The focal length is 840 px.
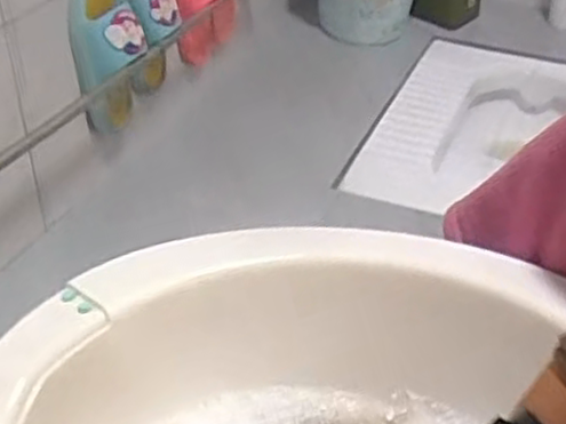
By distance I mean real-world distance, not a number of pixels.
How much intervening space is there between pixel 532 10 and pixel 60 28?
3.353ft

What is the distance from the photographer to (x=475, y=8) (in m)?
1.627

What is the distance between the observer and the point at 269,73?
4.712 ft

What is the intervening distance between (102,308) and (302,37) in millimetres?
1019

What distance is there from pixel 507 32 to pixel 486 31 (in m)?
0.050

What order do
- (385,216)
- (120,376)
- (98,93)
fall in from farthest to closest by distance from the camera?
(385,216) → (98,93) → (120,376)

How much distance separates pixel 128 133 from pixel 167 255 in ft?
1.712

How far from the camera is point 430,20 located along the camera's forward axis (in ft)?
5.231

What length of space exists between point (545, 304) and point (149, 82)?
68.8 centimetres

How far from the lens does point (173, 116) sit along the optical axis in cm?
127.1

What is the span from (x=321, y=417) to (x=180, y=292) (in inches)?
6.75

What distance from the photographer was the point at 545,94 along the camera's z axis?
151.6 cm

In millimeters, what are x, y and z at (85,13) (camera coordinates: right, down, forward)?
(-234, -238, 1028)

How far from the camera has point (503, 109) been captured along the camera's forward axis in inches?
59.23

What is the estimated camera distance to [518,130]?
151.0 centimetres

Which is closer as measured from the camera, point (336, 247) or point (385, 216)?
point (336, 247)

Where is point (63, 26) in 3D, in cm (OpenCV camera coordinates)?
(-25.2, -21.5, 99.9)

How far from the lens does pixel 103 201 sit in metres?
1.138

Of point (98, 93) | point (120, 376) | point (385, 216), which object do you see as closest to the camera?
point (120, 376)

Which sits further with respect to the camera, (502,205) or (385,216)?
(385,216)

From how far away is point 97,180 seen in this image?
1146mm

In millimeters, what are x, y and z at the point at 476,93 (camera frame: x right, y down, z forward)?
(348, -214, 1484)
